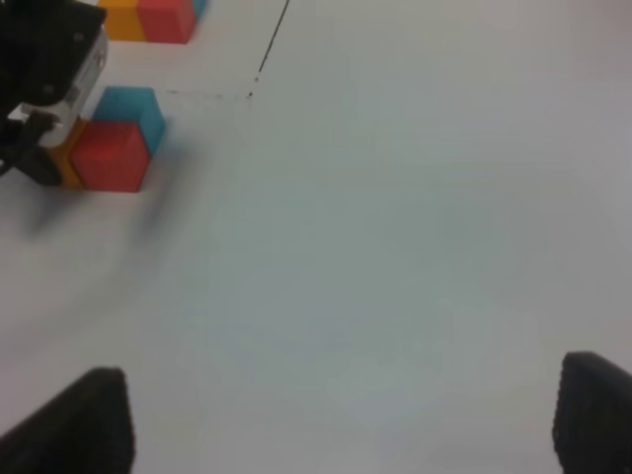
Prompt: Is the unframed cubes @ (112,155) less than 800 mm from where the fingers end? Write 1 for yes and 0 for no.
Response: 1

